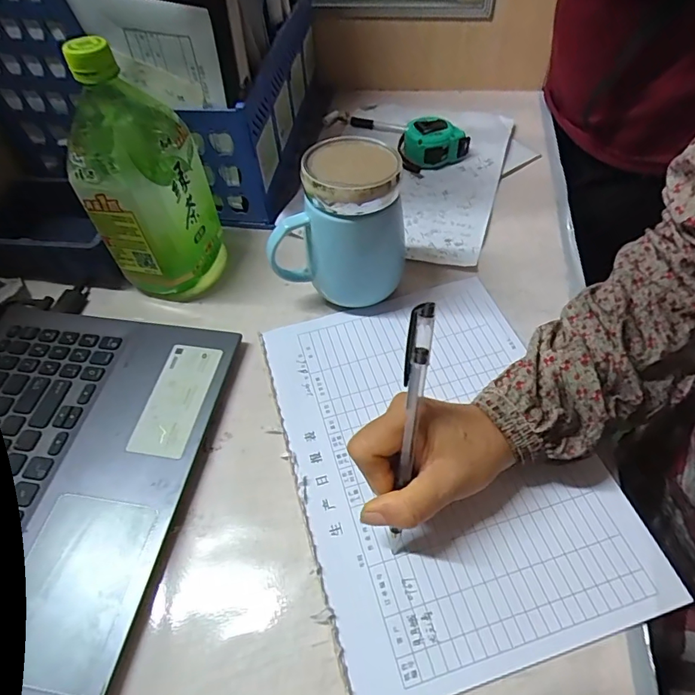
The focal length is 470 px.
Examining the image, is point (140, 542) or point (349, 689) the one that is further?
point (140, 542)

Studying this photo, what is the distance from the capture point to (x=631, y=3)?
43.0 centimetres

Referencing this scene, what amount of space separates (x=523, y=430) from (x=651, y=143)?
39.6 centimetres

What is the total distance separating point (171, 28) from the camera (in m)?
0.364

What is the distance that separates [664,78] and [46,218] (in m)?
0.646

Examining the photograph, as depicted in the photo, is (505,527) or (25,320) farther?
(25,320)

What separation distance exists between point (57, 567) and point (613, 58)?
2.143 feet

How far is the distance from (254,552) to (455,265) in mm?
308

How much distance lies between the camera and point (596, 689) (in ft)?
0.854

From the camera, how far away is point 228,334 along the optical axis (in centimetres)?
40.9

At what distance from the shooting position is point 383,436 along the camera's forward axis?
0.910 feet

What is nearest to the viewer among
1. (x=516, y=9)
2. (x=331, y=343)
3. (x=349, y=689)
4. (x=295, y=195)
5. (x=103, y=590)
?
(x=349, y=689)

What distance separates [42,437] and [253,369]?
0.163 metres

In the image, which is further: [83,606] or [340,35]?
[340,35]

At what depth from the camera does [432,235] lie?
487mm

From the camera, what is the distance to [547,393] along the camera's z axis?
298mm

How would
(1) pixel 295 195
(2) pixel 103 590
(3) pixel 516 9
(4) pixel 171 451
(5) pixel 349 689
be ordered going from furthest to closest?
(3) pixel 516 9, (1) pixel 295 195, (4) pixel 171 451, (2) pixel 103 590, (5) pixel 349 689

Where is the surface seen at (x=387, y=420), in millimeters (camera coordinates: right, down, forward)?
(24, 44, 284)

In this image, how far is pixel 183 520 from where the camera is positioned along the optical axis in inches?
12.82

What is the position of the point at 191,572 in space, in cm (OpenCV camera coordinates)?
(-10.1, 14.5, 30.4)

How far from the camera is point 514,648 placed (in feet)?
0.895

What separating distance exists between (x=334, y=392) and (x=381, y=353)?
2.15 inches

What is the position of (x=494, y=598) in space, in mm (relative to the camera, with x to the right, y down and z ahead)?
(90, 153, 289)
